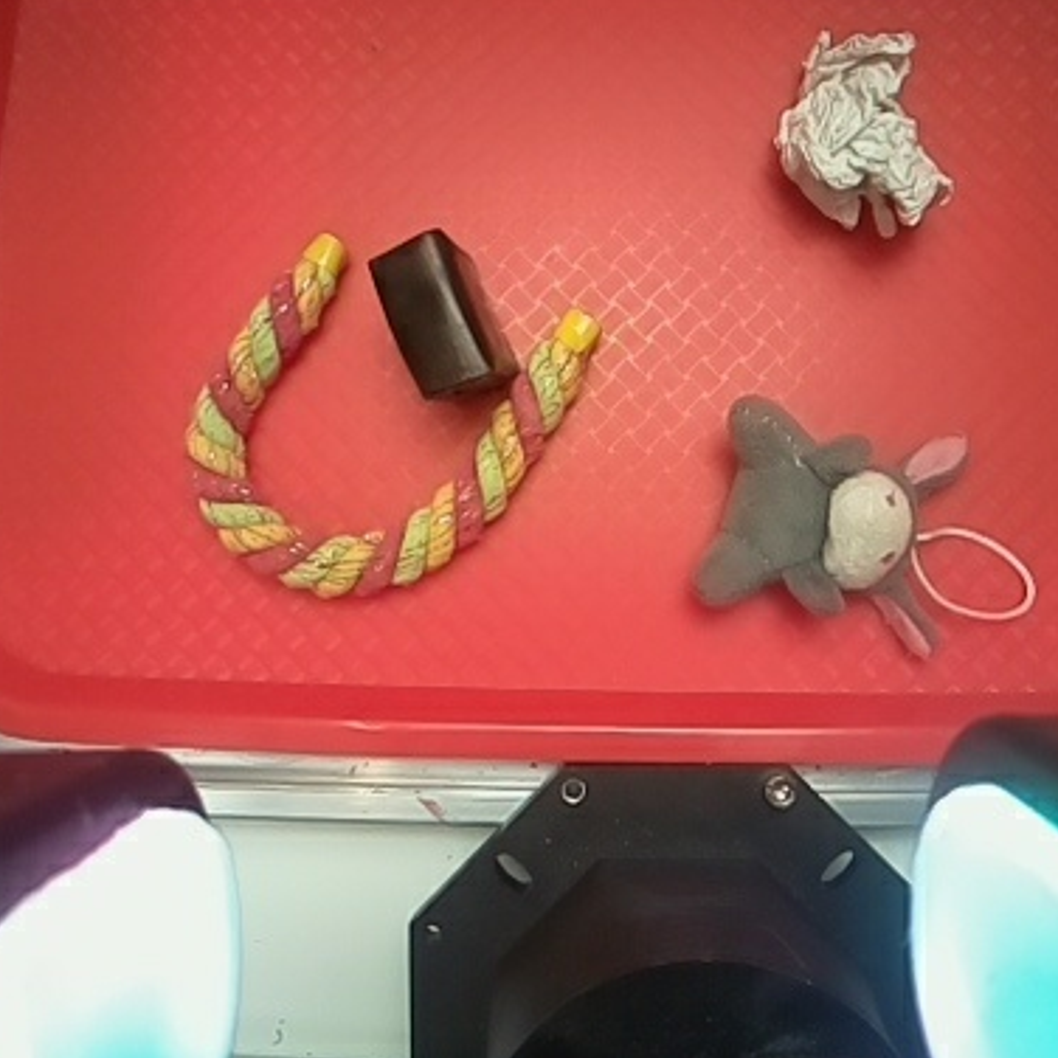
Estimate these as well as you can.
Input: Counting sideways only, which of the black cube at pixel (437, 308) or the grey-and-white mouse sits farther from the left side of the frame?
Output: the grey-and-white mouse
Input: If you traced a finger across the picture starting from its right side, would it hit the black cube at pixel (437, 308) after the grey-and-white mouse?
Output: yes
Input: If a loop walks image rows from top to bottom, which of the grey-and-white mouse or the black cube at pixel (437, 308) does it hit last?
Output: the grey-and-white mouse
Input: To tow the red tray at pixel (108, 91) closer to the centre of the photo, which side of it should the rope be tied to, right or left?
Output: right
